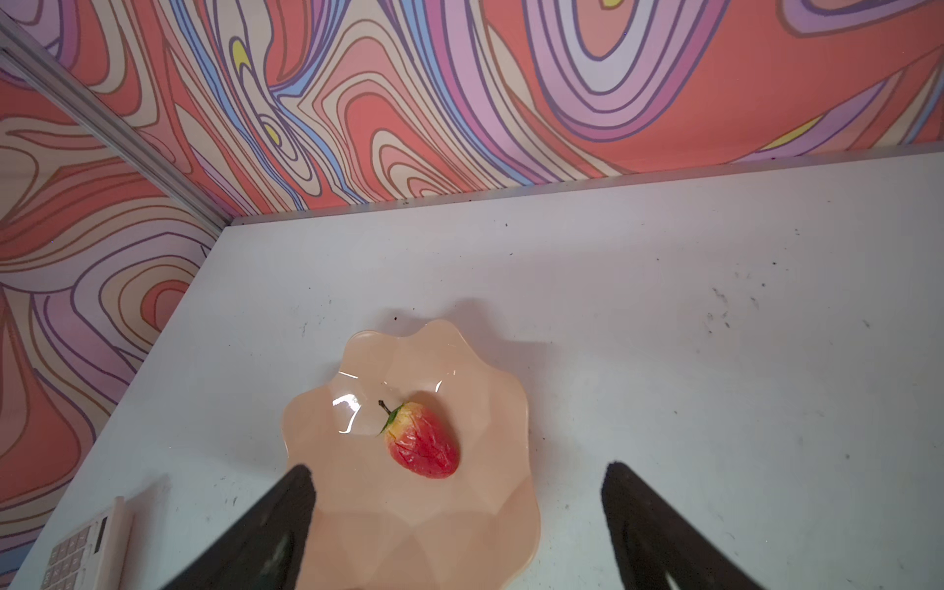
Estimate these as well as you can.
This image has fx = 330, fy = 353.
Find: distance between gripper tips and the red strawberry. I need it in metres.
0.218 m
